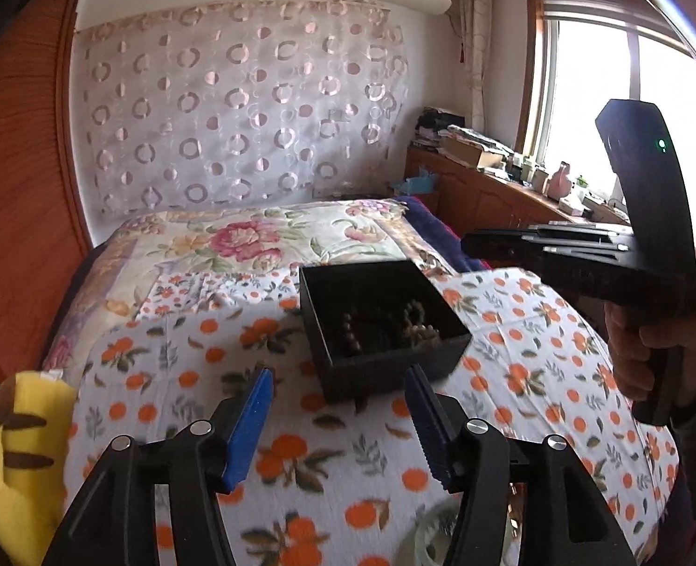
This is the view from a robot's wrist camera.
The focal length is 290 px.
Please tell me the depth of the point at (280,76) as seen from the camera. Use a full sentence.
In this image, the depth of the point at (280,76) is roughly 1.5 m.

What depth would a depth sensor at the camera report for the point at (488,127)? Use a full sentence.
The depth of the point at (488,127) is 1.7 m.

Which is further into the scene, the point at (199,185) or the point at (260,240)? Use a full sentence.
Of the point at (199,185) and the point at (260,240), the one sitting further away is the point at (199,185).

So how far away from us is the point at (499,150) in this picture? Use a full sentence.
Along the camera's viewing axis, the point at (499,150) is 1.5 m out.

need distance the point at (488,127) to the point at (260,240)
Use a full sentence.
The vector from the point at (488,127) to the point at (260,240) has a length of 1.9 m.

